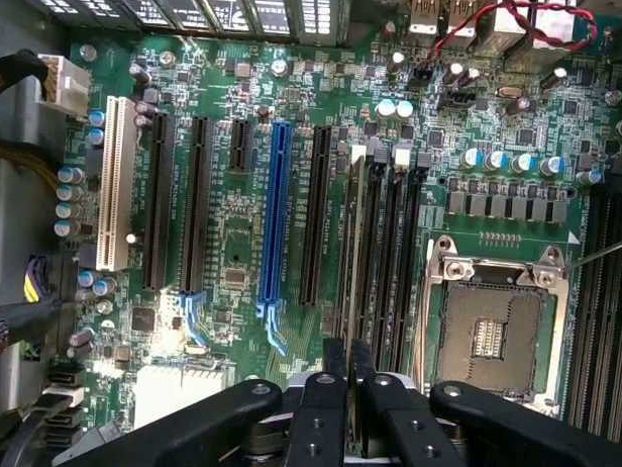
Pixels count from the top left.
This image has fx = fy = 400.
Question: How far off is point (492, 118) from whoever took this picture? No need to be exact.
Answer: Around 201 mm.

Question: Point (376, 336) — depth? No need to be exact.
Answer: Around 204 mm.

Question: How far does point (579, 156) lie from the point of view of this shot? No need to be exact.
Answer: Around 199 mm.

